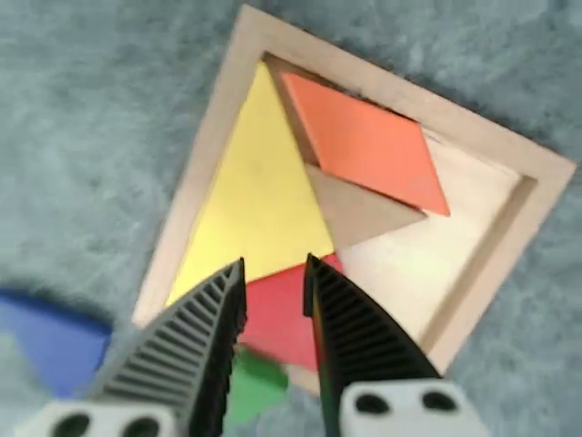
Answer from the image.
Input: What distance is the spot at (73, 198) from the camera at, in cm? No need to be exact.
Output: 14 cm
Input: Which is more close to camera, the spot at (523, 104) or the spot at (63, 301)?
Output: the spot at (523, 104)
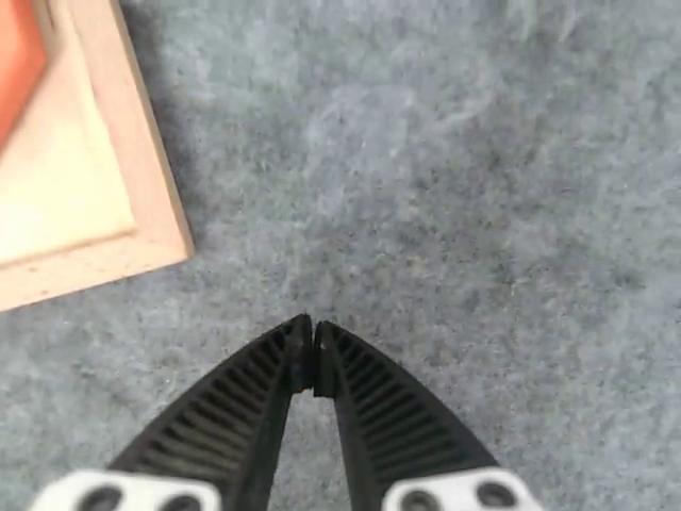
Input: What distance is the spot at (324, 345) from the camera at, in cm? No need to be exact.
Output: 12 cm
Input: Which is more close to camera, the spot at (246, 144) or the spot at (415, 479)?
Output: the spot at (415, 479)
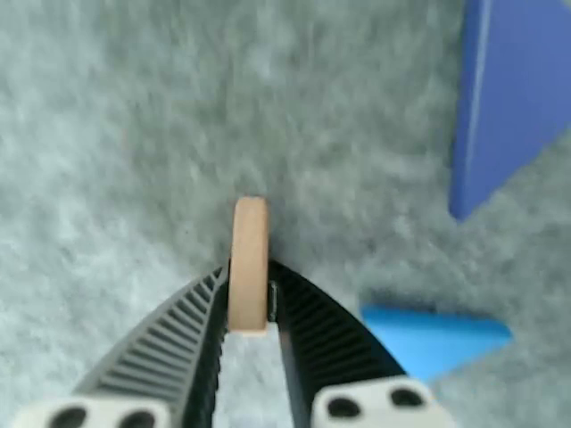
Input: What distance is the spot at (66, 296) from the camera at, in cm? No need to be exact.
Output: 11 cm
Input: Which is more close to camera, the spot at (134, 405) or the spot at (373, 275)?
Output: the spot at (134, 405)
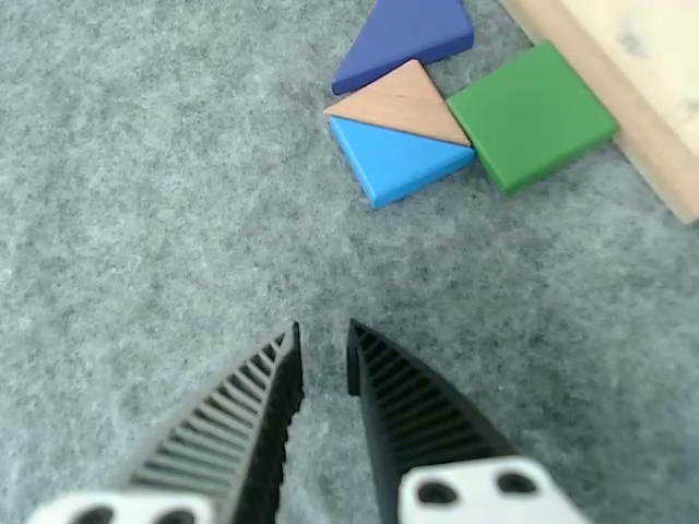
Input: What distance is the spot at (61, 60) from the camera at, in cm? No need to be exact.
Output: 19 cm
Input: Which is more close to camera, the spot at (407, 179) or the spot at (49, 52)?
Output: the spot at (407, 179)
